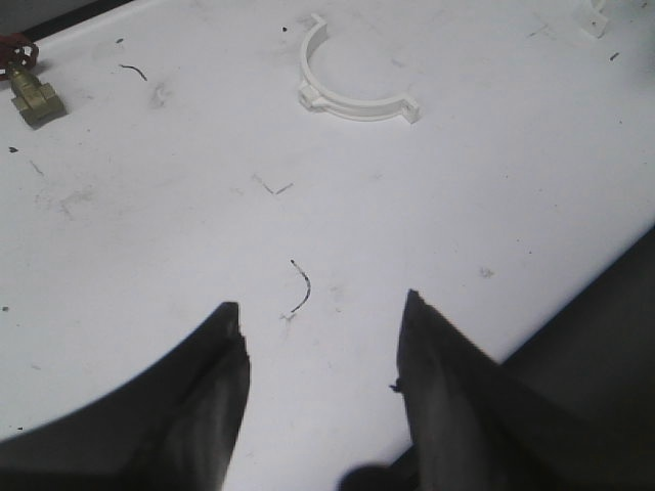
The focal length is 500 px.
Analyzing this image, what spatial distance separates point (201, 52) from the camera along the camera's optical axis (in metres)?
0.489

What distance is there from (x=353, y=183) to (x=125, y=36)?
10.87 inches

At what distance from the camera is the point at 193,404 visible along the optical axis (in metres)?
0.080

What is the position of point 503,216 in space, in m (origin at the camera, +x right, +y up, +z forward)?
(0.143, 0.005, 0.413)

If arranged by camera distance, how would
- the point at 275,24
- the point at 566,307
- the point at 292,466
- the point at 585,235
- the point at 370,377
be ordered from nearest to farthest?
1. the point at 292,466
2. the point at 370,377
3. the point at 566,307
4. the point at 585,235
5. the point at 275,24

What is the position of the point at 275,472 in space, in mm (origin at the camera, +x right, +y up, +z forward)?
(-33, -155, 314)

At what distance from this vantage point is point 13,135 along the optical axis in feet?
1.419

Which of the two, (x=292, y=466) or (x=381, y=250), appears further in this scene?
(x=381, y=250)

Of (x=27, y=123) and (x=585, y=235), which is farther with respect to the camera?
(x=27, y=123)

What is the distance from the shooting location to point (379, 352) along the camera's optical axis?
0.354m

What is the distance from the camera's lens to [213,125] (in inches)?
17.60

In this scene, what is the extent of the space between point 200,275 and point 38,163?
175 millimetres

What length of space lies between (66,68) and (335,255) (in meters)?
0.313

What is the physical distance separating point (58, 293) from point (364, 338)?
0.224 meters

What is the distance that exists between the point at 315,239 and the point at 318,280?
0.035 meters

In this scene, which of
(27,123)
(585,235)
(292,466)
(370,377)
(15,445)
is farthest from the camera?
(27,123)

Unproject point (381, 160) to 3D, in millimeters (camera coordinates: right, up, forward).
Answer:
(46, 55, 436)

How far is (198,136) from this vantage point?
44.1 centimetres

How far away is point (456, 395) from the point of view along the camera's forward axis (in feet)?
0.280

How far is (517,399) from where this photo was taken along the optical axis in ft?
0.257

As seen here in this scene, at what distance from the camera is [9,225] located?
391mm

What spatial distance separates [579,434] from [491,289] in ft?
1.067
